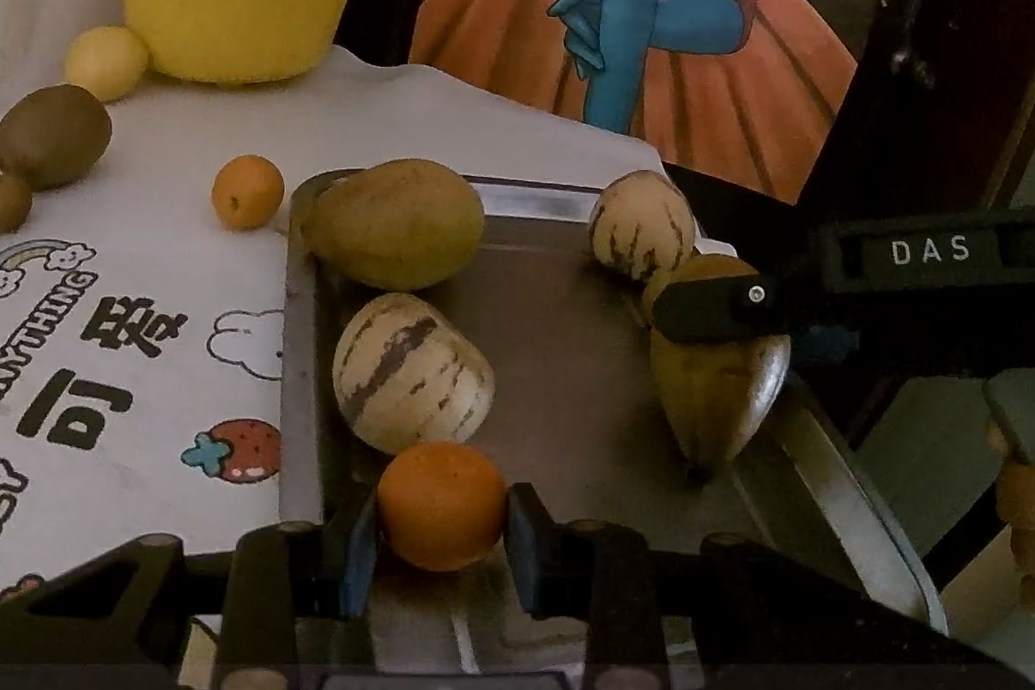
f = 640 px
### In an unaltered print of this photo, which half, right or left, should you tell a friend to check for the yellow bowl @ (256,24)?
Left

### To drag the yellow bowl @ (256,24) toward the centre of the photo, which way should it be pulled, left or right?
Right

